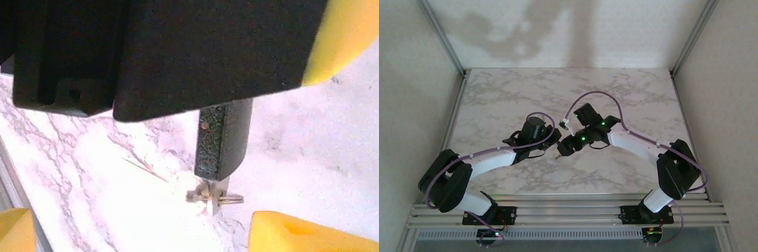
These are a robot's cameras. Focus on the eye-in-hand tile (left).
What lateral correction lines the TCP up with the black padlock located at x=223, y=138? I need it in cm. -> right 2.1 centimetres
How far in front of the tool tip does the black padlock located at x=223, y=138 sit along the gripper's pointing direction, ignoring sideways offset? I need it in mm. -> ~12 millimetres
